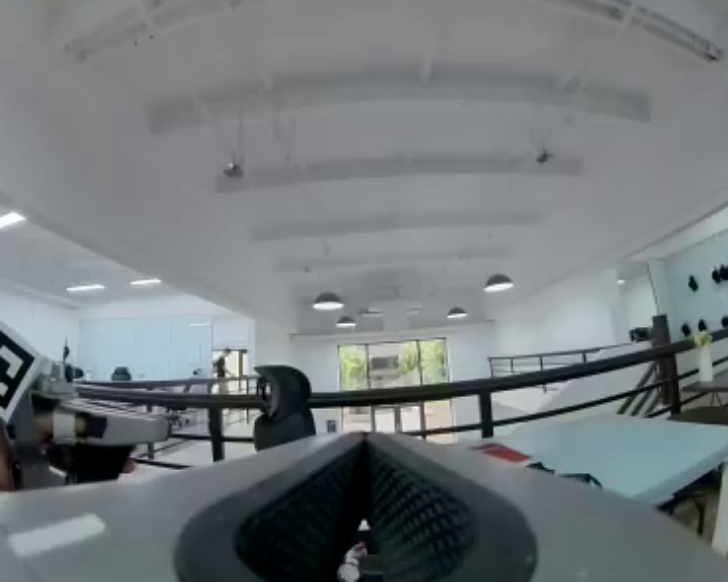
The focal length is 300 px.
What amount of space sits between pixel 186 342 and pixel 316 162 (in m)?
5.008

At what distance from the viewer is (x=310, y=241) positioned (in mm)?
5258

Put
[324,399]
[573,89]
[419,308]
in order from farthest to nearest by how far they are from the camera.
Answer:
[419,308] > [573,89] > [324,399]

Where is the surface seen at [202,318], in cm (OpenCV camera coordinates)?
(-369.2, 63.6, 632.9)

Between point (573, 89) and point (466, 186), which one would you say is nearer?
point (573, 89)

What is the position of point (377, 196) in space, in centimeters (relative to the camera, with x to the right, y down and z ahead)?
(21.0, -145.8, 444.8)

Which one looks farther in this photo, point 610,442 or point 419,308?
point 419,308

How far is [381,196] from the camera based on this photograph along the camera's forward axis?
4453 millimetres

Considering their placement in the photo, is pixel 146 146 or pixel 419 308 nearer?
pixel 146 146

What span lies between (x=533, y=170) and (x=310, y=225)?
361.0cm

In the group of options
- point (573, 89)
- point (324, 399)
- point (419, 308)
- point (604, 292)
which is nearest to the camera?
point (324, 399)

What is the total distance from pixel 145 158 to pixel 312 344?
20.957 feet

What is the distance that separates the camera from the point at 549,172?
3835 mm

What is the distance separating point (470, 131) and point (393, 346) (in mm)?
6345

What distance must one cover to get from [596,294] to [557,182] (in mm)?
2039

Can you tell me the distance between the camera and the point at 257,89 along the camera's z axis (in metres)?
2.468

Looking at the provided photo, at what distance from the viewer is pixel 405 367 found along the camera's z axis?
8.337 meters

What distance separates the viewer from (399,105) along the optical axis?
2.852 meters

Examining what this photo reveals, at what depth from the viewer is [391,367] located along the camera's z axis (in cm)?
831.2

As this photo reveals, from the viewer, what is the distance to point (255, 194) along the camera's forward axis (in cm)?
406.0

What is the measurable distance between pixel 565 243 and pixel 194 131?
6.013 metres

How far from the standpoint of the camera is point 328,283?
680.6 centimetres

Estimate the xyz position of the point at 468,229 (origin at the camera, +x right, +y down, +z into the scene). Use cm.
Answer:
(194.0, -113.6, 528.5)
